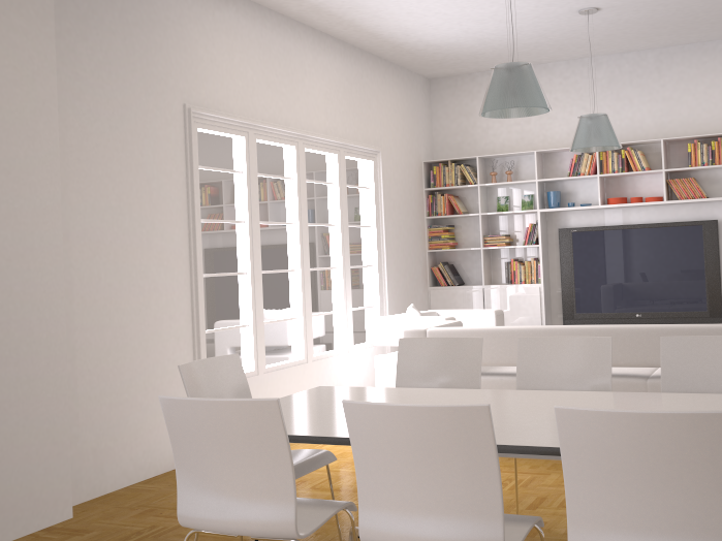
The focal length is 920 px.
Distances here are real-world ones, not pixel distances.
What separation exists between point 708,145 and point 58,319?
22.8 ft

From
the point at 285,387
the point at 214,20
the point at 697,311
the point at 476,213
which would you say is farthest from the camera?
the point at 476,213

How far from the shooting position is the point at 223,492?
3.10 meters

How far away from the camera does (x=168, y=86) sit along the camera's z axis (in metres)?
6.34

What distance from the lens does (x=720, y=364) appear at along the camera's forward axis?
4.25 m

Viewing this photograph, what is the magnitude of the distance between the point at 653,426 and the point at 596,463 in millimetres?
209

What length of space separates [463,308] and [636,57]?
11.0ft

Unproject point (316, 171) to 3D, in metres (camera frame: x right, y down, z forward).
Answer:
(-0.41, -0.90, 8.35)

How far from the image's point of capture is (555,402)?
12.7ft

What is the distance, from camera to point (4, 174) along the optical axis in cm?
478

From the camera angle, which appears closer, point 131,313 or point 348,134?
point 131,313

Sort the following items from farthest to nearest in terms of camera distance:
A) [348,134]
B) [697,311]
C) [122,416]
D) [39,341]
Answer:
[697,311] > [348,134] > [122,416] > [39,341]

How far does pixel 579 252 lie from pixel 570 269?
220mm

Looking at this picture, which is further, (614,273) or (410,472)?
(614,273)

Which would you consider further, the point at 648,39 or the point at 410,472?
the point at 648,39

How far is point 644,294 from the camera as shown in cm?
975

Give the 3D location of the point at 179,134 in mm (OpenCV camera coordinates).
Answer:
(-1280, -957, 6429)

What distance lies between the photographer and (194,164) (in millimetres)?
6583

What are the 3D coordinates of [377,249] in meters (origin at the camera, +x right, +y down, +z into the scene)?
(0.17, -0.22, 9.39)

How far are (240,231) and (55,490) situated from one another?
2.71 m

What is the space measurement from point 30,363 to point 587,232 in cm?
668

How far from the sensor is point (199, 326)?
6514 mm

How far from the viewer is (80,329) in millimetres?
5497
